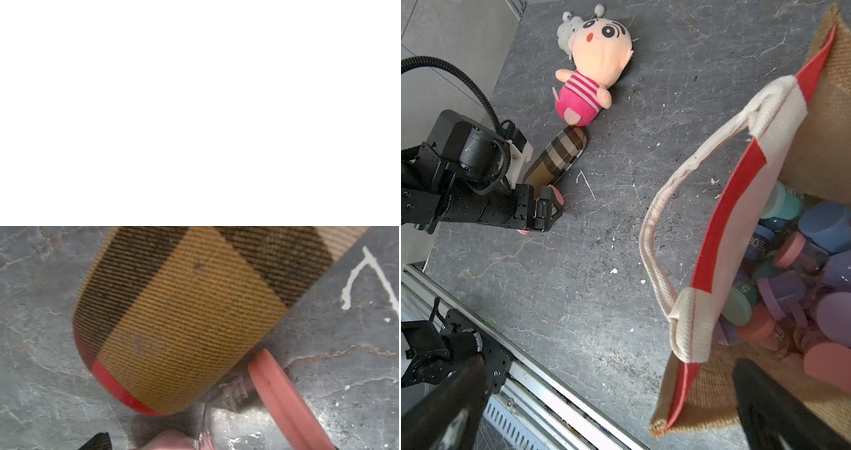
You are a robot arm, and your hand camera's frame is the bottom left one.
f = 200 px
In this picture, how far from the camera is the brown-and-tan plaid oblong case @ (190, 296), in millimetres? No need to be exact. 58
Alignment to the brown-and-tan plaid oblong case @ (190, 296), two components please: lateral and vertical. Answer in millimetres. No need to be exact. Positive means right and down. [-5, -71]
